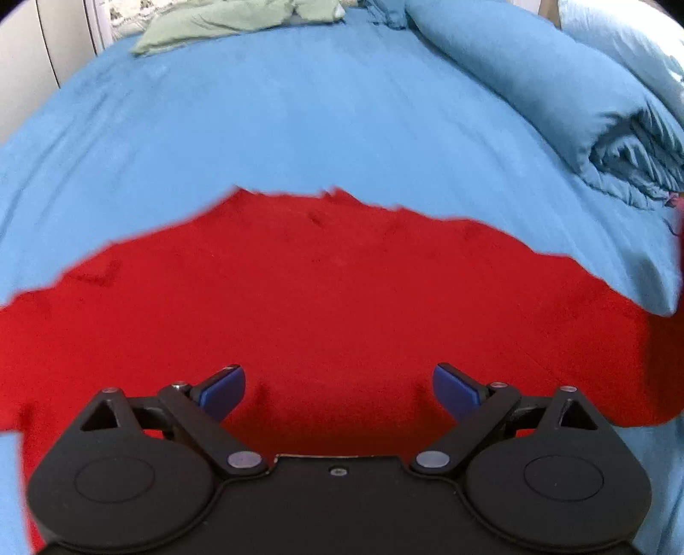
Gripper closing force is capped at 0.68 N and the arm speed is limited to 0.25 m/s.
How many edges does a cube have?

12 edges

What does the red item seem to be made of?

Soft fabric

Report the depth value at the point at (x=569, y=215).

28.9cm

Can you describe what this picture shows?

A black gripper with blue-purple pads is over a red garment spread on a blue-covered bed, with a rolled blue cover and a pale green cloth farther back.

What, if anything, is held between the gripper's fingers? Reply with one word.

Nothing

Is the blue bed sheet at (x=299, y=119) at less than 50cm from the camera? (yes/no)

Yes

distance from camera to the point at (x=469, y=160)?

32.4cm

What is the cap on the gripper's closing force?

0.68 N

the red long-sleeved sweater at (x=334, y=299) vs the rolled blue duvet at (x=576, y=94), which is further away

The rolled blue duvet

